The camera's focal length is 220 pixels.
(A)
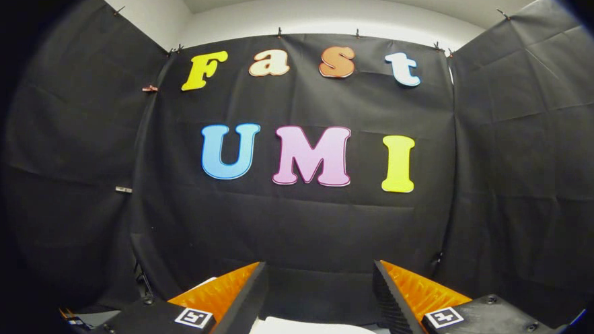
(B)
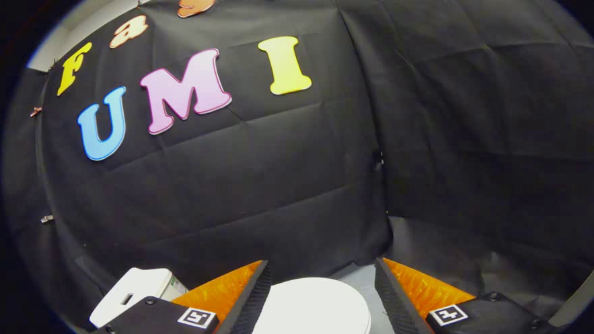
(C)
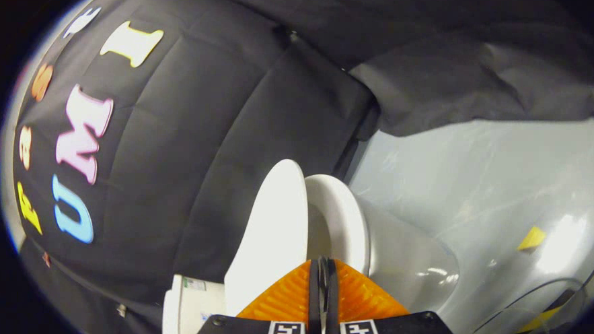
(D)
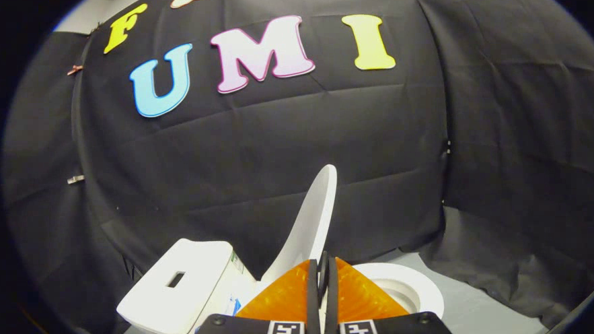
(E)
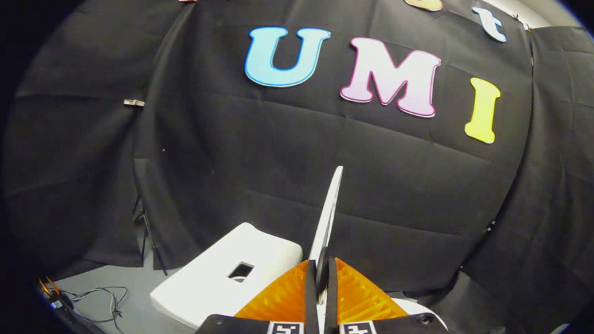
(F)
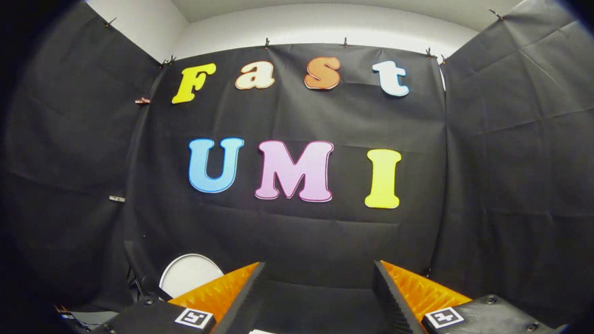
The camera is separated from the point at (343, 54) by 1.149 m.
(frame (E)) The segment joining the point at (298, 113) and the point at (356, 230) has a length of 0.620 m.
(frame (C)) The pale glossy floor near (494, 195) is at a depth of 0.390 m.
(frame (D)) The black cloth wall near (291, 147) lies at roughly 0.842 m from the camera.
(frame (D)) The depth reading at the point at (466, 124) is 0.684 m.
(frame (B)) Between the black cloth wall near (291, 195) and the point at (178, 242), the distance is 0.619 m.
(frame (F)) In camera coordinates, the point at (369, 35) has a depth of 1.170 m.
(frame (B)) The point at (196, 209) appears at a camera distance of 0.852 m.
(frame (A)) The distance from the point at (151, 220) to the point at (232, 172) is 0.696 m.
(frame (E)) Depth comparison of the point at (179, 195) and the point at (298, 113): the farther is the point at (179, 195).
